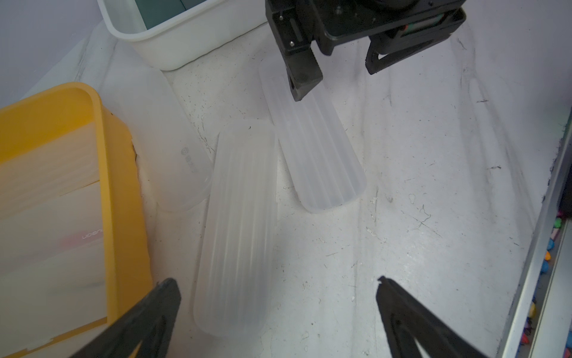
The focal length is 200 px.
- wrist frame vert delta from the gripper axis to the yellow bin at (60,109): 1.7 in up
- distance camera to the yellow bin: 10.0 in
- hand lateral shift for the yellow bin: 11.1 in to the left
